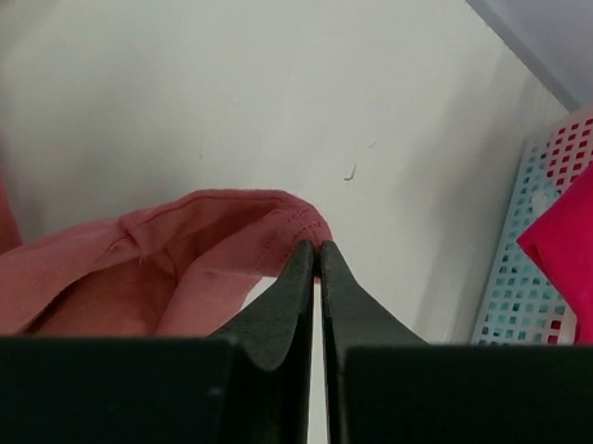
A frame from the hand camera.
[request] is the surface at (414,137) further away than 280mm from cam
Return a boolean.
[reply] true
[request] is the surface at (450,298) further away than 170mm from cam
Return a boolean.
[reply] true
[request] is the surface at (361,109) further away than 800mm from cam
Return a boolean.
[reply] false
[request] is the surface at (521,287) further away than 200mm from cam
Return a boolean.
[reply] true
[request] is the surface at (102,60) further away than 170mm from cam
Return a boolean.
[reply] true
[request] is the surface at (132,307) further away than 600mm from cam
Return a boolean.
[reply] false
